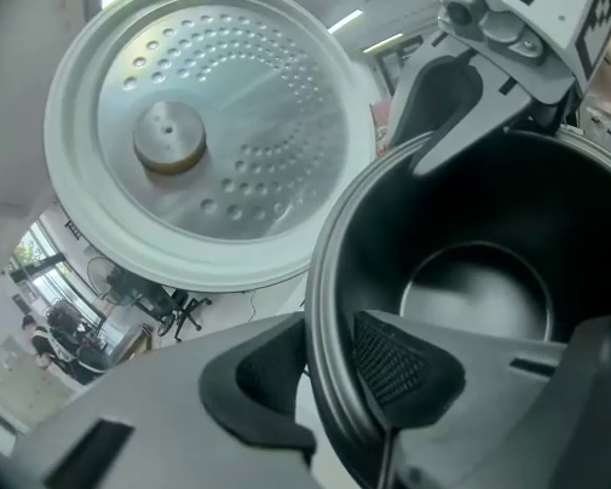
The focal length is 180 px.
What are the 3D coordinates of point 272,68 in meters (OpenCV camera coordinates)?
(-0.033, -0.146, 0.114)

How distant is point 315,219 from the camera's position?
6.01 inches

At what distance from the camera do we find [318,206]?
0.157 meters

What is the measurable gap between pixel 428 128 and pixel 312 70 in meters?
0.126

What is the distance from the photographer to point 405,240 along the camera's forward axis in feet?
0.445

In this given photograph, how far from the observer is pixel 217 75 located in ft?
0.310

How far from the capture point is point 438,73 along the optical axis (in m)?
0.079

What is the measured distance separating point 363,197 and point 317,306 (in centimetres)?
7.3

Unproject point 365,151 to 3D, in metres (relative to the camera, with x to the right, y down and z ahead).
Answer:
(0.064, -0.100, 0.174)

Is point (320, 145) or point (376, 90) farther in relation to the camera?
point (376, 90)

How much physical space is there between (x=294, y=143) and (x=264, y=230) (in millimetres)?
77

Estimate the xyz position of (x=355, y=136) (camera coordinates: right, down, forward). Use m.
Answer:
(0.052, -0.117, 0.172)

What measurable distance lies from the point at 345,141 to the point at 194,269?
0.176 m

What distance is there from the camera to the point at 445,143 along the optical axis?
87mm

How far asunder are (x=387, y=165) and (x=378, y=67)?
777.0 centimetres

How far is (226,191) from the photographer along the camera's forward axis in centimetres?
11.3

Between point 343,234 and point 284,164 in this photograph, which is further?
point 284,164

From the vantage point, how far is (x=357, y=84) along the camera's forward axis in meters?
0.155

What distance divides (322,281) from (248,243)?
5.5 centimetres

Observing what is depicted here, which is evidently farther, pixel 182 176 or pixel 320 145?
pixel 320 145

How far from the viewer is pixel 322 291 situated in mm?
98
